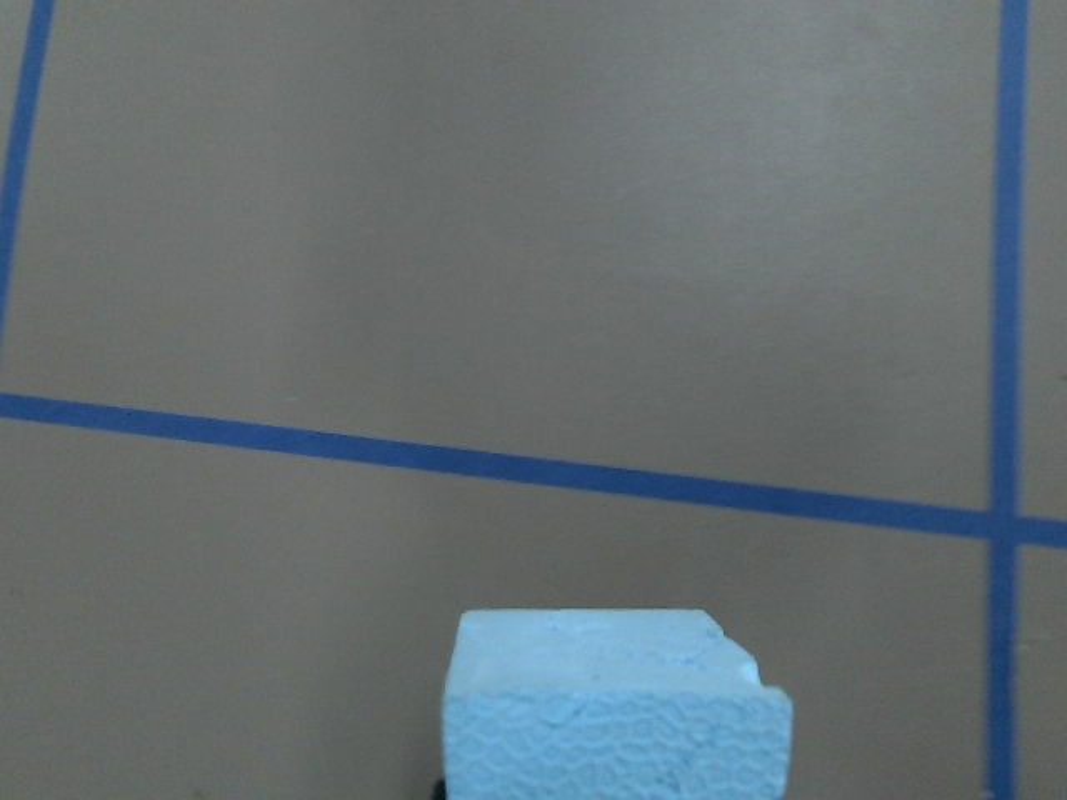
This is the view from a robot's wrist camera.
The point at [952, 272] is 0 millimeters above the work surface.
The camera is 291 millimeters above the work surface.
